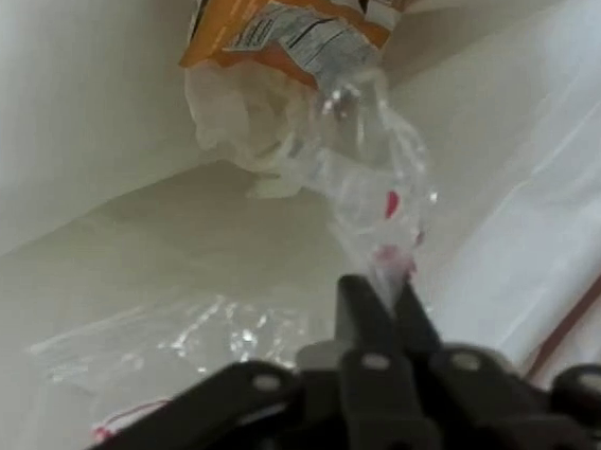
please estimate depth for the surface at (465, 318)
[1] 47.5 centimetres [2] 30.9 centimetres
2
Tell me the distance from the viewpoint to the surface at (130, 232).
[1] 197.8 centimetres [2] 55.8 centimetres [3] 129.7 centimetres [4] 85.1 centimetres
2
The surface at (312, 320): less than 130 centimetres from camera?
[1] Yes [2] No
1
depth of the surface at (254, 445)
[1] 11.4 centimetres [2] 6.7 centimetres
1
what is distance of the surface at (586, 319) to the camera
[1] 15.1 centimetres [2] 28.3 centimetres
2
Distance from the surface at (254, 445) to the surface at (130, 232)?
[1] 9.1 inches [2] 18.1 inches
2
